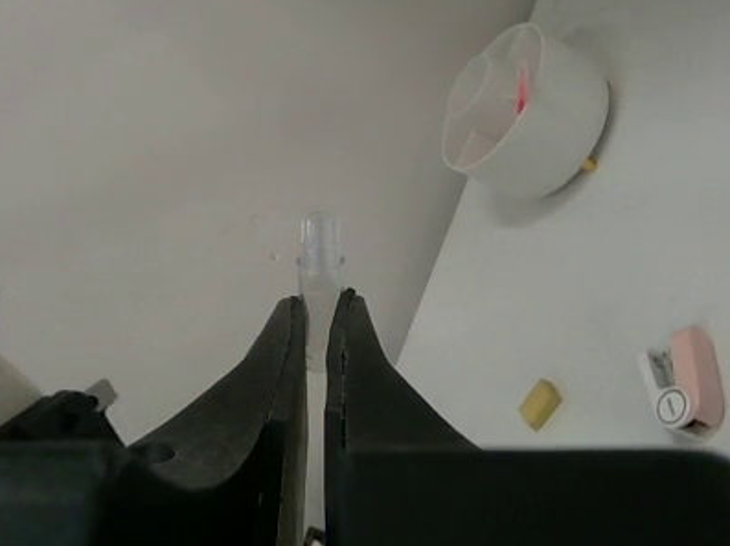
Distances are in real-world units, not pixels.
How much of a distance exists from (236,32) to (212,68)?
0.164 ft

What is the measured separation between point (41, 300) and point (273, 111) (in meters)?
0.319

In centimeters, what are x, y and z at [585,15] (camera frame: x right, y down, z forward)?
(23.3, -27.2, 75.0)

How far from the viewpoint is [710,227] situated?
0.498 metres

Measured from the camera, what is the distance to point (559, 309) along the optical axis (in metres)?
0.611

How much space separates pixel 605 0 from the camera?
2.374 ft

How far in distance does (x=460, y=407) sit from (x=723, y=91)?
352 mm

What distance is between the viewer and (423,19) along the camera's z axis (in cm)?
85.4

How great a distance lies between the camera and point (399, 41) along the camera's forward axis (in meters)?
0.847

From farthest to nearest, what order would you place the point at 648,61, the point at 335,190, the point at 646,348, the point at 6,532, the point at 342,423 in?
1. the point at 335,190
2. the point at 648,61
3. the point at 646,348
4. the point at 342,423
5. the point at 6,532

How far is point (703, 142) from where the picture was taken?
0.531m

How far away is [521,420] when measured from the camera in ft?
1.983

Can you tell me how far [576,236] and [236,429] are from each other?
0.582 m

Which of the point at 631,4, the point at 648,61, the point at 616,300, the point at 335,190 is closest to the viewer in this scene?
the point at 616,300

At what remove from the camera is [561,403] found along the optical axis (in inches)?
22.35

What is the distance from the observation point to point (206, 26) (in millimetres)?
777

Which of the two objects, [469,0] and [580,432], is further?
[469,0]

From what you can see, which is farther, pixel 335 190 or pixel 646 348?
pixel 335 190

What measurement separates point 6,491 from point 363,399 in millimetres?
61

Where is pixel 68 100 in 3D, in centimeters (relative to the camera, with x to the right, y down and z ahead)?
(-31.0, -18.1, 74.0)

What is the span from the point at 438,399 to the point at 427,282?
189mm

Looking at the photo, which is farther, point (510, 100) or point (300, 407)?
point (510, 100)

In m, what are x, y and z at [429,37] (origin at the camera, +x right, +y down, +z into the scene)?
(0.077, -0.284, 0.858)
